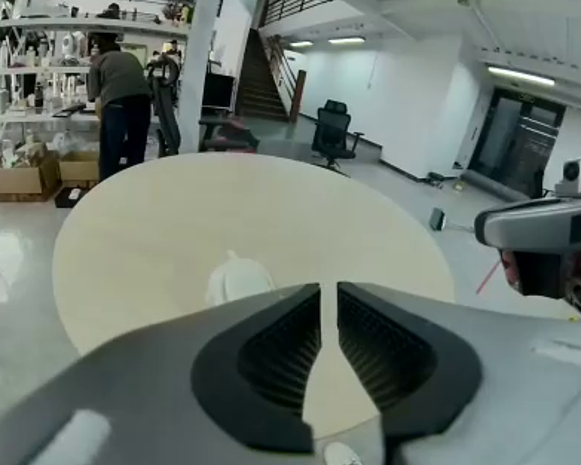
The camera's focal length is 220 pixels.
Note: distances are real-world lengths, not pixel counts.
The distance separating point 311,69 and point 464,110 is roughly 4.42 metres.
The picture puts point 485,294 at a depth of 1.48 metres.
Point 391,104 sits 3.84 metres from the camera.
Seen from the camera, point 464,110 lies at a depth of 3.31 metres.
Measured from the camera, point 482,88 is 3.36 metres away.
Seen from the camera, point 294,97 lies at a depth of 4.60 metres.
